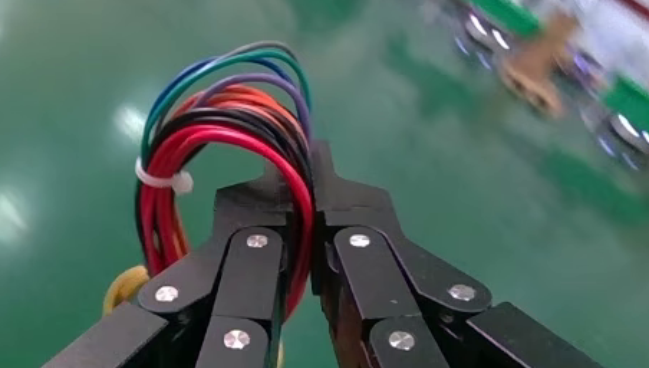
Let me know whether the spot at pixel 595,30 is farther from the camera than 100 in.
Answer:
Yes
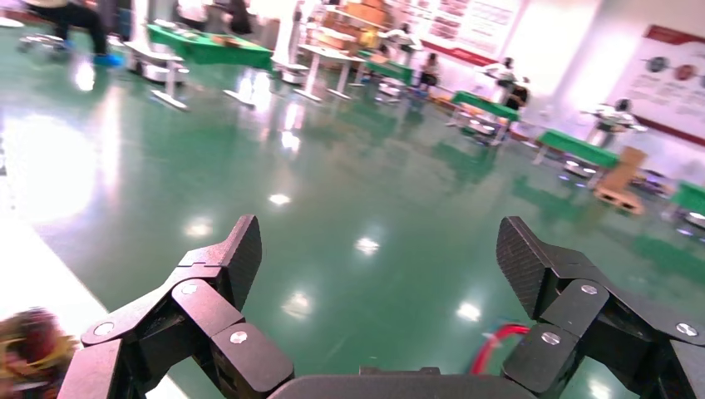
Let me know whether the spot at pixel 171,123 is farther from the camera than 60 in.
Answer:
Yes
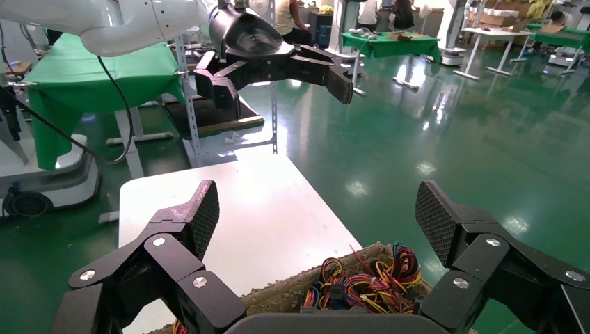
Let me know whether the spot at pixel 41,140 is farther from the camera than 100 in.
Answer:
No
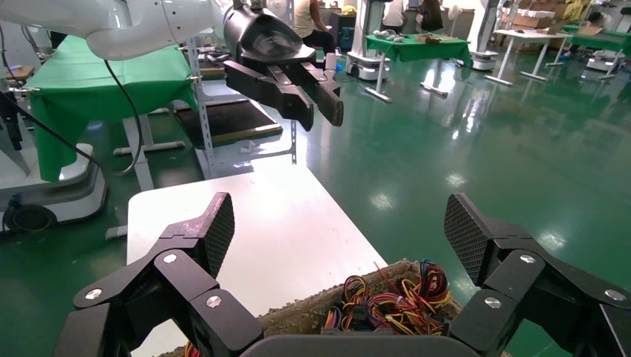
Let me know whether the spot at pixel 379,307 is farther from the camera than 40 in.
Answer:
No
